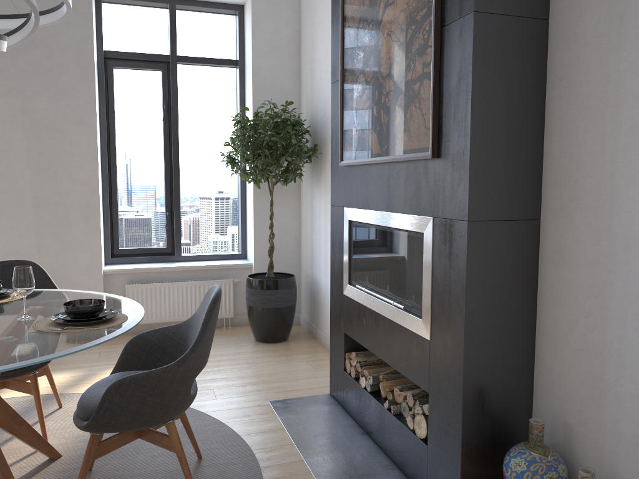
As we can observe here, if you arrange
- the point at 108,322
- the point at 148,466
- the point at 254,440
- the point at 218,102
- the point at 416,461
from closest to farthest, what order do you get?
the point at 108,322 → the point at 416,461 → the point at 148,466 → the point at 254,440 → the point at 218,102

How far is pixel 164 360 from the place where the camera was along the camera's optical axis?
2591 mm

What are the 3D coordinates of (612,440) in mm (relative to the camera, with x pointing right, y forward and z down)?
(959, 1811, 657)

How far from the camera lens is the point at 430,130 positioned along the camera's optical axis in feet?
7.15

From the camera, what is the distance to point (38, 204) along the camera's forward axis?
4489mm

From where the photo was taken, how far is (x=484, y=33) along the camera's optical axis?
6.40 feet

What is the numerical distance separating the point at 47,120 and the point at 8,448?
2682 mm

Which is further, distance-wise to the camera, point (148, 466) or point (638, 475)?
point (148, 466)

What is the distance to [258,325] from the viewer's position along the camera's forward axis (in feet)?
15.1

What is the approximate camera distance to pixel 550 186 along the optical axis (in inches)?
80.7

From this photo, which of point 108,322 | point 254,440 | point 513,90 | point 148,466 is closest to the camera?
point 513,90

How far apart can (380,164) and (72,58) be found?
3.09 metres

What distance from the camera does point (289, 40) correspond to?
197 inches

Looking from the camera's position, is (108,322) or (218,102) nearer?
(108,322)

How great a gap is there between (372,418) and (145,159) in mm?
3399

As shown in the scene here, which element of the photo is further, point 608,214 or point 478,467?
point 478,467

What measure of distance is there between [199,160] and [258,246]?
40.6 inches

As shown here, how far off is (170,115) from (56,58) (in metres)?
1.07

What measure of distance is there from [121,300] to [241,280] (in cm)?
256

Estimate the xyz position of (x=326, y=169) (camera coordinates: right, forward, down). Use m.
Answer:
(0.05, 4.46, -0.57)

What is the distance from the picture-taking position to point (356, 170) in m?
3.00

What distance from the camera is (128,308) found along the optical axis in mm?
2505

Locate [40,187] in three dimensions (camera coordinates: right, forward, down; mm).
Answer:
(-2260, 4479, -422)
